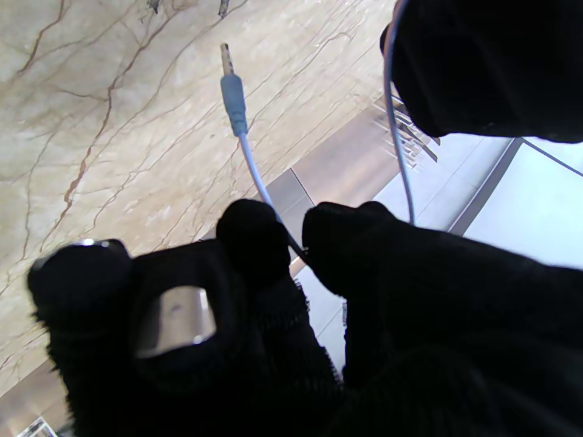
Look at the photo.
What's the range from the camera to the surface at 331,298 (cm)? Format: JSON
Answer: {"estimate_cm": 51.9}
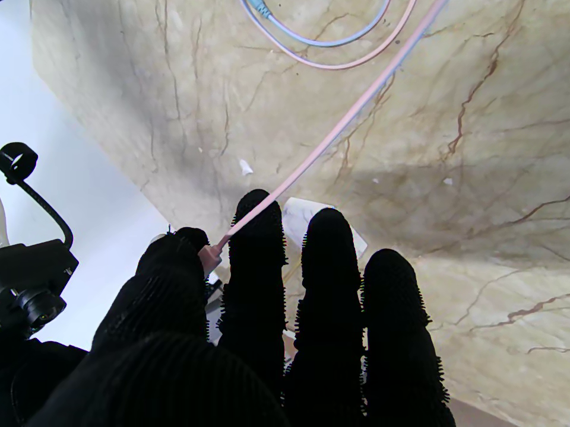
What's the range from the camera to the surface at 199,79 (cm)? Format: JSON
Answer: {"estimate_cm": 29.5}
